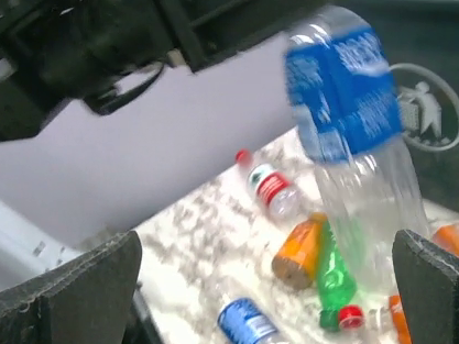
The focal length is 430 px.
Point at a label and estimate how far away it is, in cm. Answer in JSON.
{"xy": [242, 321], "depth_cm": 54.8}
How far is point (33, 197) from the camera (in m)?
0.78
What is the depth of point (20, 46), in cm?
27.5
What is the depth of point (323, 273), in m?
0.58
